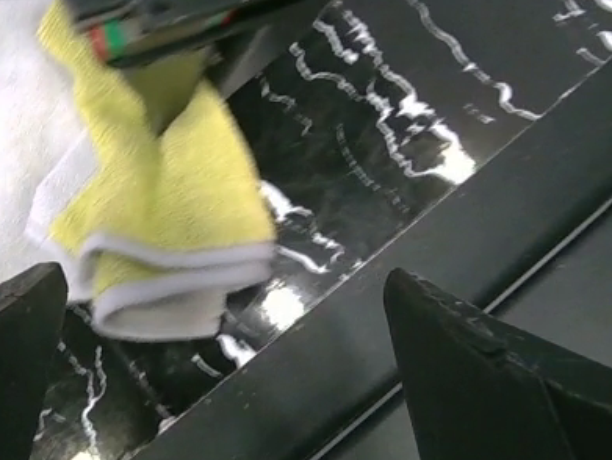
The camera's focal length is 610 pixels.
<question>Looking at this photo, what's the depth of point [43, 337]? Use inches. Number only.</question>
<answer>5.1</answer>
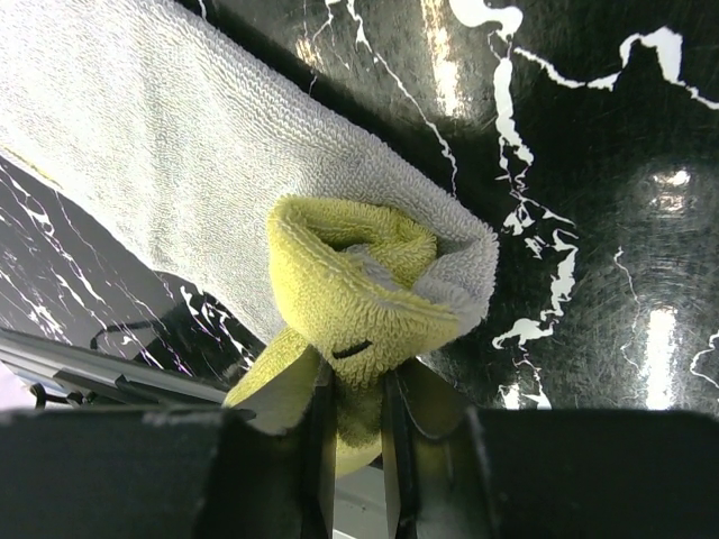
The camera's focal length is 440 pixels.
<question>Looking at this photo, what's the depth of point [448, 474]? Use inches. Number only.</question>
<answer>1.7</answer>
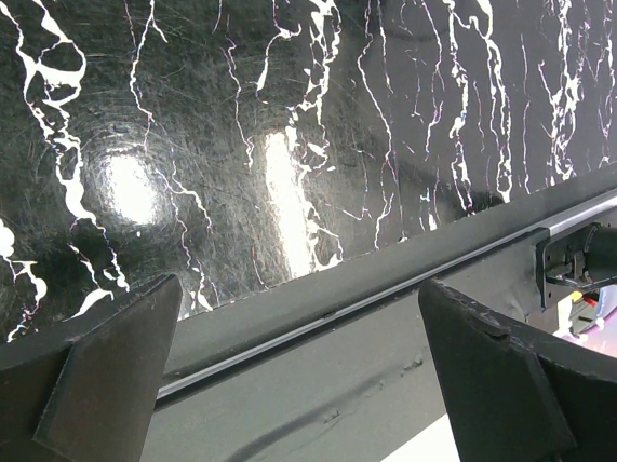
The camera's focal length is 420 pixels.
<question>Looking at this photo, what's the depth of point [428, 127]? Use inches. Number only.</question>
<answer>12.8</answer>
